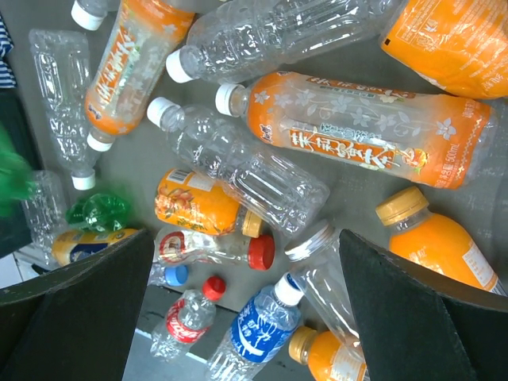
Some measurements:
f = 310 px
Query: Please say distance from gripper finger tip until the small red-capped bottle at pixel 186,318. In centimetres, please. Digits only.
Result: 32.2
Query: Please say distance from gripper finger tip until the orange-labelled bottle at pixel 357,135. In centimetres, please. Digits only.
Result: 12.9
Query: Please say distance from gripper finger tip until the blue-labelled bottle at pixel 254,329. In centimetres, please. Digits only.
Result: 24.1
